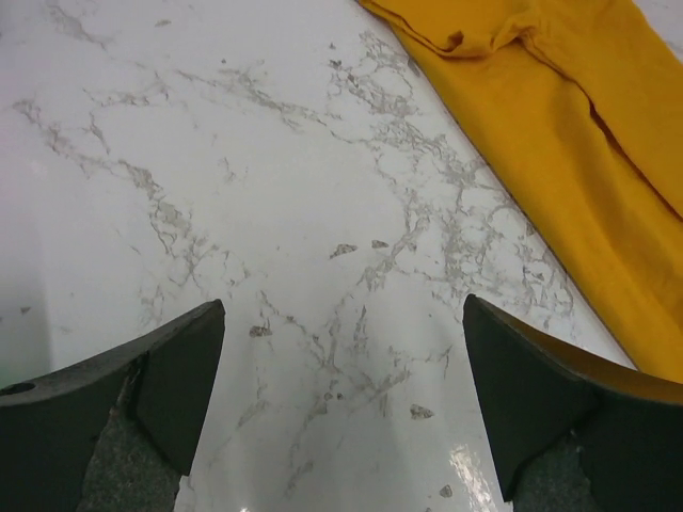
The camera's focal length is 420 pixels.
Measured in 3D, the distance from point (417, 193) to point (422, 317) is 7.8 centimeters.
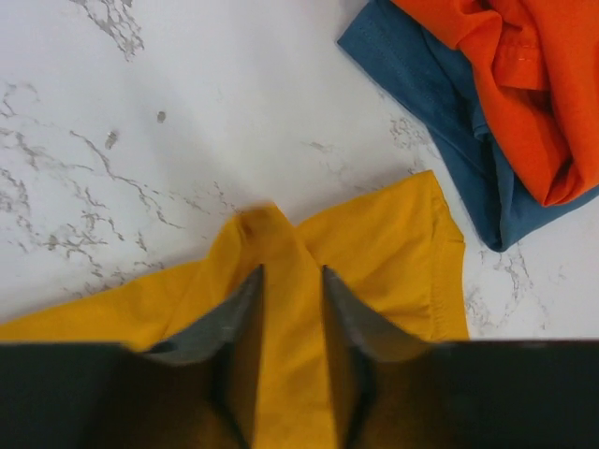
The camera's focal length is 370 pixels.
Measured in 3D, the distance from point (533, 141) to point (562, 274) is 10.9 centimeters.
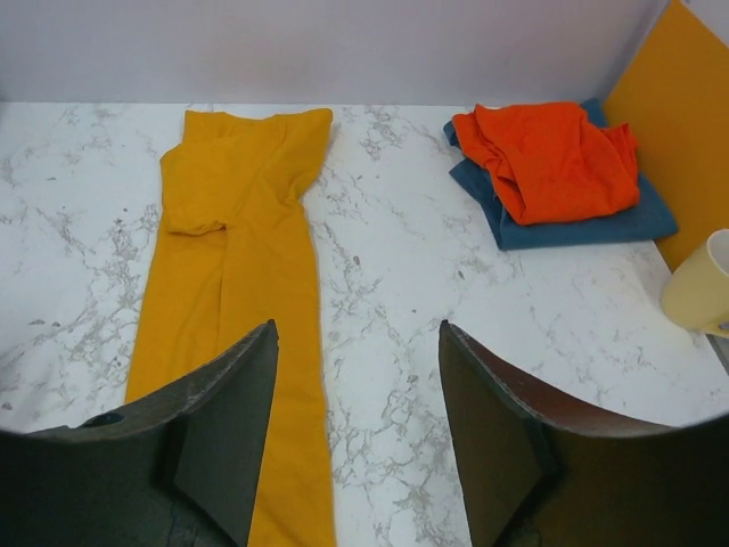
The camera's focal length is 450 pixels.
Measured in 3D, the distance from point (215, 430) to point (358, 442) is 36.1 centimeters.
